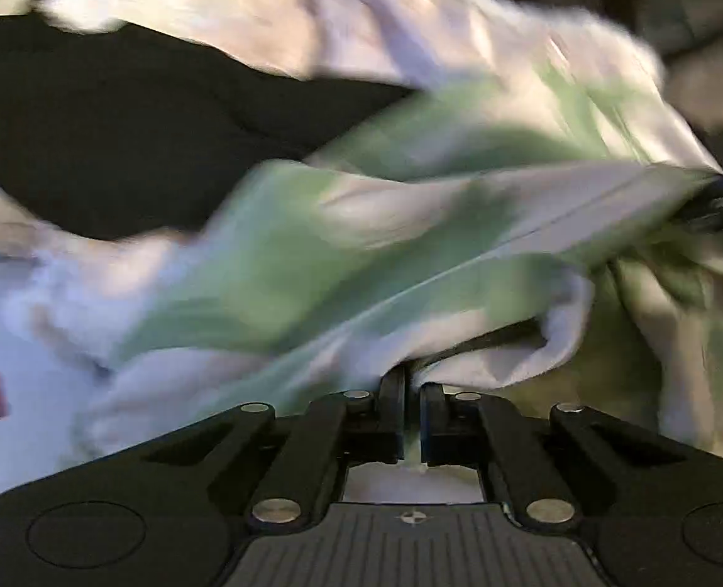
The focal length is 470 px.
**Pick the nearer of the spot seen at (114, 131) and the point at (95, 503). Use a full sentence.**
The nearer to the camera, of the spot seen at (114, 131) and the point at (95, 503), is the point at (95, 503).

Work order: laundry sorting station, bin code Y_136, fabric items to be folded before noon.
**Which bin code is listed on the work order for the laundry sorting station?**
The bin code listed is Y_136.

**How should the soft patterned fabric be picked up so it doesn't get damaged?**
Pinch a fold and lift gently

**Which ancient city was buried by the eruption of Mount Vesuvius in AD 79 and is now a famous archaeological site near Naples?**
The city was Pompeii.

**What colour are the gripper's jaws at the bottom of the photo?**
Black

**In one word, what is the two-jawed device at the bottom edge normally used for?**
Grasping

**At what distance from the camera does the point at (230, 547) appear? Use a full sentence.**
The estimated depth of the point at (230, 547) from the camera is 5.5 centimeters.

